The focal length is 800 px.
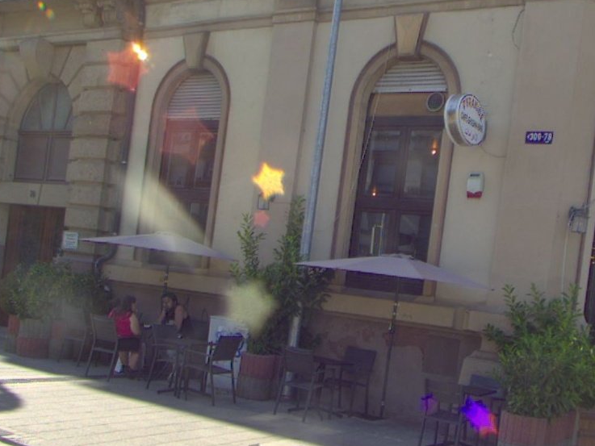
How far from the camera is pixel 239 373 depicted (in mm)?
11567

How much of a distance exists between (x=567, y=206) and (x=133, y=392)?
239 inches

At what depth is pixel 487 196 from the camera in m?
10.5

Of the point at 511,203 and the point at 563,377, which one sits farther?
the point at 511,203

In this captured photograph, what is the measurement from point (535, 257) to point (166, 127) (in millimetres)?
7122

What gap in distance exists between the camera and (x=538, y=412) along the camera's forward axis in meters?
8.04

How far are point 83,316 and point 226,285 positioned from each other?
2.23 meters

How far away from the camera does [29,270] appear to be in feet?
44.1

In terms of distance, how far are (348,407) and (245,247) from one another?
9.94 ft

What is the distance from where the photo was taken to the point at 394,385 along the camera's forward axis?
10.8m

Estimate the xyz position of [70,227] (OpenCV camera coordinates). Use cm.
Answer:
(-412, 10, 1488)

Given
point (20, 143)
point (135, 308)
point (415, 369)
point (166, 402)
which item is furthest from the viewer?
point (20, 143)

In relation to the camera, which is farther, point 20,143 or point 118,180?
point 20,143

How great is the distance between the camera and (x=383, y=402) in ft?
35.8

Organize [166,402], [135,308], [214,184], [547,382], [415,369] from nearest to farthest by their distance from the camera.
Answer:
1. [547,382]
2. [166,402]
3. [415,369]
4. [135,308]
5. [214,184]

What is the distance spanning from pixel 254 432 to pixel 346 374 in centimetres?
282

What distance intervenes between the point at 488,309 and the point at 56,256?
9.38 meters

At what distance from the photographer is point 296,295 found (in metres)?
11.2

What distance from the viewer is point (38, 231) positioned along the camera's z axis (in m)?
16.6

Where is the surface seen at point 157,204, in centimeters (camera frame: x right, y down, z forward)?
(-242, -28, 1415)

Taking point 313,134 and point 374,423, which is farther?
point 313,134

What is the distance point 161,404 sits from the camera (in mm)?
9911

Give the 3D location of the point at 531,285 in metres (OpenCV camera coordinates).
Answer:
(2.95, 0.76, 9.83)
